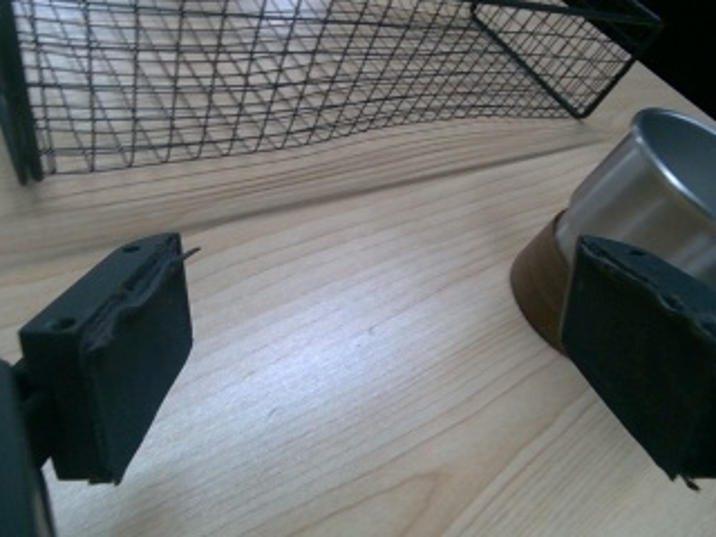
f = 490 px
| the point at 553,441 camera range | 18.3 cm |
| the point at 394,133 distance from viewpoint | 27.4 cm |
| depth at the cup seen at 699,211 | 15.1 cm |
| the point at 647,415 depth | 8.1 cm |
| extra depth of the point at 403,92 over the point at 410,231 | 7.6 cm |
| sensor-to-point at 72,332 distance | 6.4 cm |
| measured depth of the point at 70,200 | 17.4 cm |
